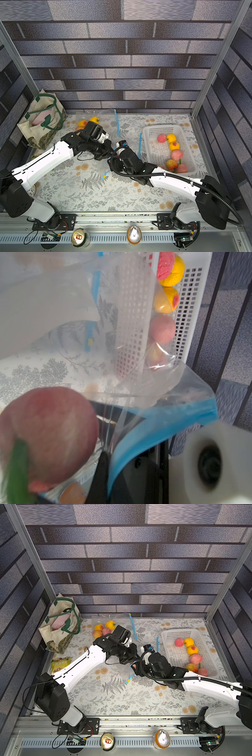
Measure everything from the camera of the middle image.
1. The spot at (217,352): more than 290 mm from the lens or not? Answer yes or no.
Yes
2. Is the spot at (43,379) more distant from the camera than 320 mm? Answer yes or no.
No
3. At what distance from the camera does the spot at (128,306) appear in millimeters? No need to be exact.
It's about 288 mm away.
4. Depth estimate for the spot at (129,358), please. I need it in millimeters. No need to be exact.
Estimated at 310 mm.
